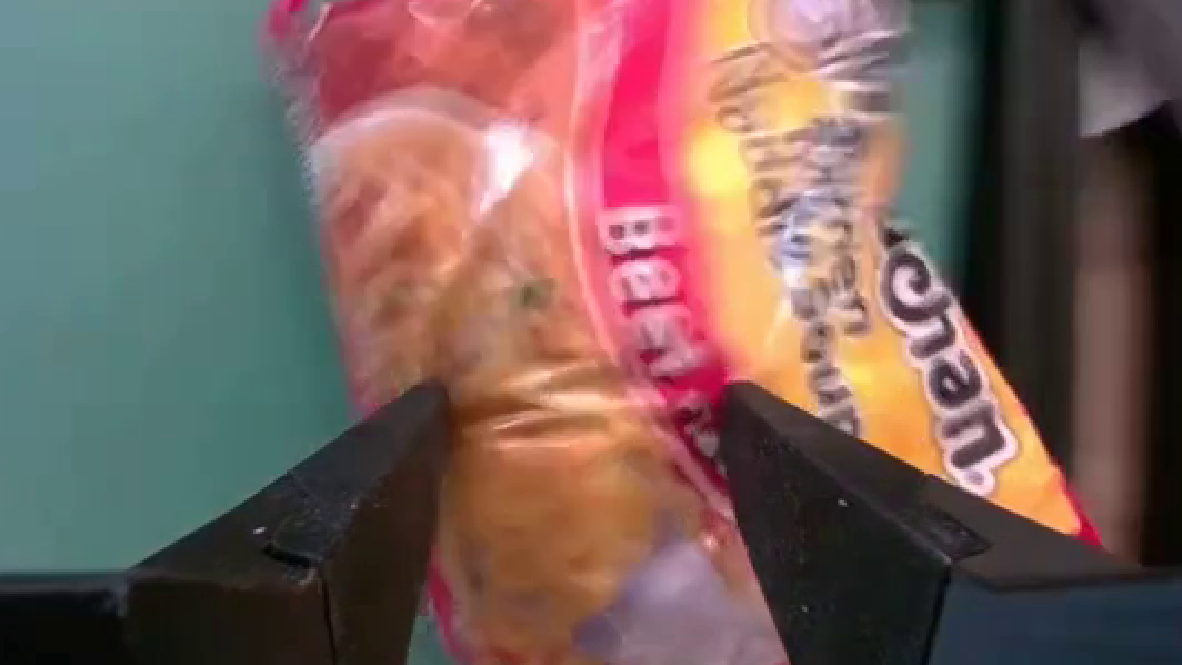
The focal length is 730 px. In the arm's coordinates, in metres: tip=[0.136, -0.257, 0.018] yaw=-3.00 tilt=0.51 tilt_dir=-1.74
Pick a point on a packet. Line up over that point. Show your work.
Packet: at (578, 305)
Where the gripper would land: (605, 431)
Offset right in the image ≈ -0.006 m
Offset up in the image ≈ 0.018 m
Image right, in the arm's axes = (cos(yaw), sin(yaw)) = (cos(-3.00), sin(-3.00)) = (-0.990, -0.141)
Image up, in the arm's axes = (-sin(yaw), cos(yaw)) = (0.141, -0.990)
Move = offset right × image right + offset up × image up = -0.006 × (-0.990, -0.141) + 0.018 × (0.141, -0.990) = (0.008, -0.017) m
New position = tip + move = (0.136, -0.257) + (0.008, -0.017) = (0.144, -0.274) m
Distance to move = √(0.008² + (-0.017)²) = 0.019 m
Already lined up (within 0.02 m)? 0.019 < 0.02, so yes
